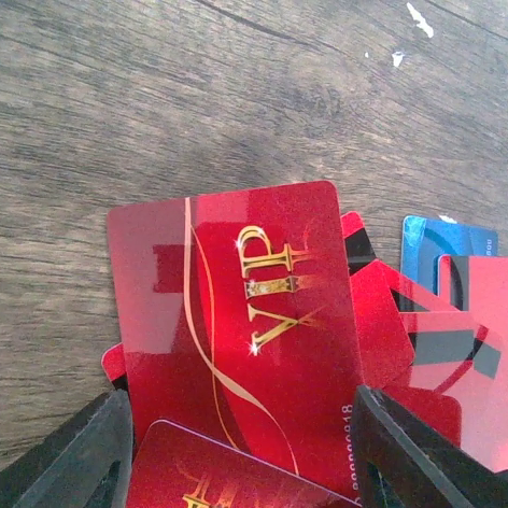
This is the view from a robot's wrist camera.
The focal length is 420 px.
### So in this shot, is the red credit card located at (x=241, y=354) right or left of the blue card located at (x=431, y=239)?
Left

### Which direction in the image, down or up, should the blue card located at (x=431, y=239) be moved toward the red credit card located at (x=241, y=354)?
Down

